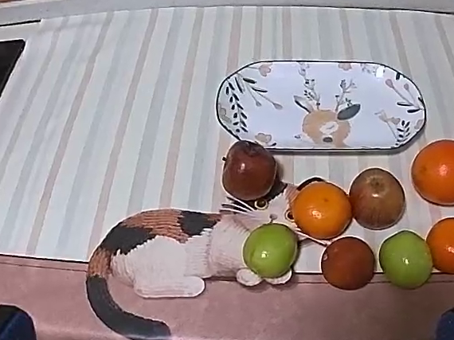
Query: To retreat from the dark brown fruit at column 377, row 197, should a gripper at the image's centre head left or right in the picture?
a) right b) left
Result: b) left
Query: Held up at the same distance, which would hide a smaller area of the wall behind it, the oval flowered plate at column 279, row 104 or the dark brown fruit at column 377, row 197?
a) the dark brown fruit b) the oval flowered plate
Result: a) the dark brown fruit
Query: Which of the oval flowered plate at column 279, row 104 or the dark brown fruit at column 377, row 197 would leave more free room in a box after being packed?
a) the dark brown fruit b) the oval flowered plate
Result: a) the dark brown fruit
